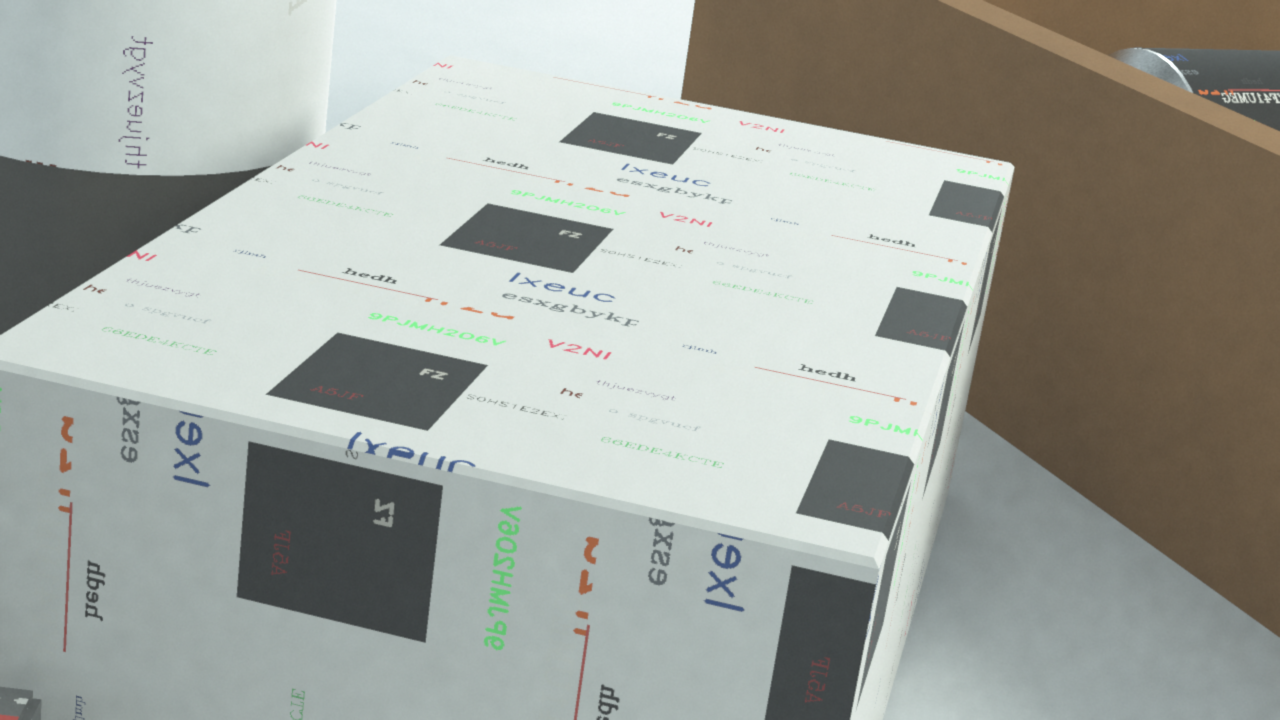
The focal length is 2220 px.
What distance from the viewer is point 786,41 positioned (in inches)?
19.68

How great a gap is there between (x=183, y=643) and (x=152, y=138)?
15.5 centimetres

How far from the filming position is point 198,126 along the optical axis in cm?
38.7

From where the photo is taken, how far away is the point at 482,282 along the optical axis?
0.950 ft

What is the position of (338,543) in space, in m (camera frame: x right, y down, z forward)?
(-0.033, 0.020, 0.241)

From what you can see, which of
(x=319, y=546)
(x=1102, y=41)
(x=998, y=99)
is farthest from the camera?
(x=1102, y=41)

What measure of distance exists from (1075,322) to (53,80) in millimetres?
188

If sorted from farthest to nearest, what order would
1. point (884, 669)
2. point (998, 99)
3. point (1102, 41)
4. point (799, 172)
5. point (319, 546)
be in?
point (1102, 41) → point (998, 99) → point (799, 172) → point (884, 669) → point (319, 546)

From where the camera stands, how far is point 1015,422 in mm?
430

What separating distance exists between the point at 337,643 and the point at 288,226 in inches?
2.95

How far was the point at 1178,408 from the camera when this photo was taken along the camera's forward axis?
1.271 feet

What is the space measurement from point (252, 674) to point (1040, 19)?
373 millimetres

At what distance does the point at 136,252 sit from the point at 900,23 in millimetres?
219

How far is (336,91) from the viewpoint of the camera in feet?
1.99

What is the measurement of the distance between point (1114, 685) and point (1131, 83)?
0.376ft

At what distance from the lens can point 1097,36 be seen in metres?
0.58

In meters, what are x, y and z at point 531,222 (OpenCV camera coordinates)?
(-0.015, -0.020, 0.316)

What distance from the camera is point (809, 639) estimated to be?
232 millimetres

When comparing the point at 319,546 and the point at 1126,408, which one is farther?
the point at 1126,408

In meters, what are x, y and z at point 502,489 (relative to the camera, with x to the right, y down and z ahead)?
(-0.015, 0.014, 0.234)

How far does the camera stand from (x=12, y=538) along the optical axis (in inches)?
9.89

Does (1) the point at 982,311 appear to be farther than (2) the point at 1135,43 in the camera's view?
No

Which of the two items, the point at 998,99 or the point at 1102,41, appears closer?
the point at 998,99
